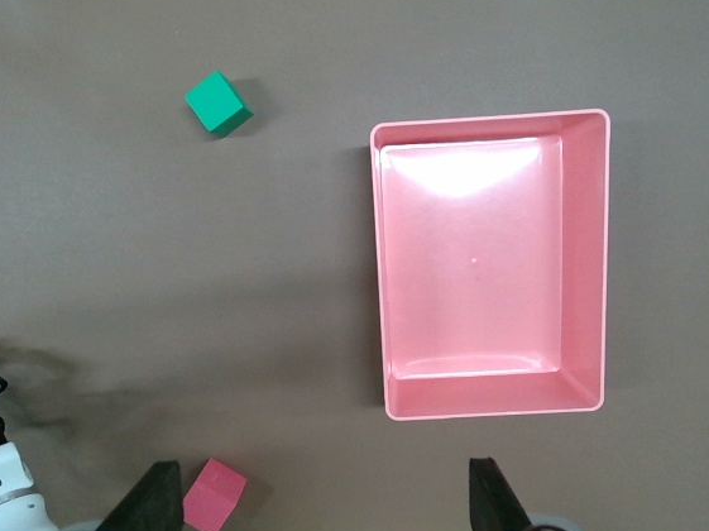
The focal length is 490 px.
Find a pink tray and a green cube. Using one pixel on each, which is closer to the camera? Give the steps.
Pink tray: at (490, 204), depth: about 59.5 cm
Green cube: at (212, 99), depth: about 53.9 cm
Comparison: 53.9 < 59.5
Answer: green cube
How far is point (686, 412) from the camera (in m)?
0.64
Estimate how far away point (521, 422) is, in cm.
64.6
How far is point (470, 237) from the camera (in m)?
0.60
